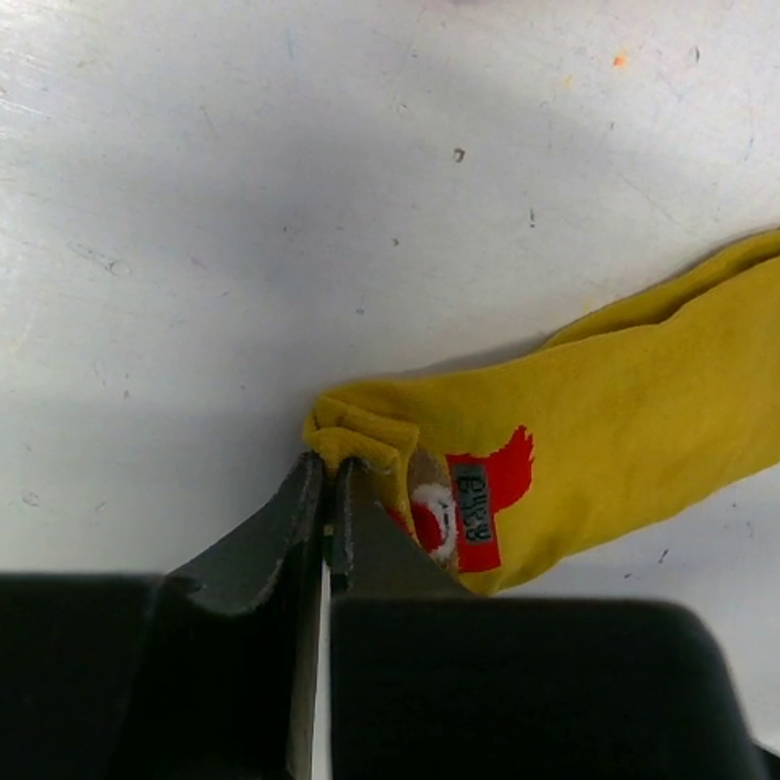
Q1. In the left-right direction, how far is the mustard yellow sock at pixel column 655, row 408 from the fingers?
A1. Right: 9.1 cm

Q2. From the fingertips, how far forward (along the gripper axis) is the mustard yellow sock at pixel column 655, row 408?
A2. 3.3 cm

